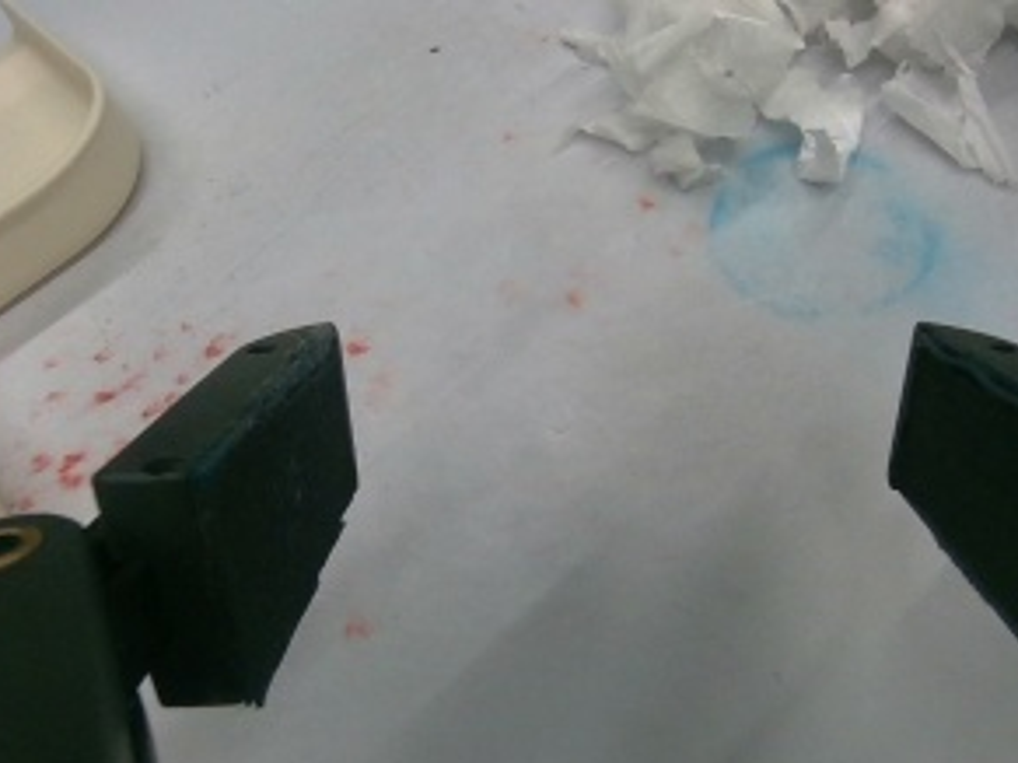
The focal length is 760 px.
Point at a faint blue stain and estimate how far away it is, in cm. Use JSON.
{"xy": [823, 250], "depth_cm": 15.3}
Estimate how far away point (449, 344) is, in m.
0.15
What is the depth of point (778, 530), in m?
0.13
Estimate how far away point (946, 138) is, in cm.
16.2
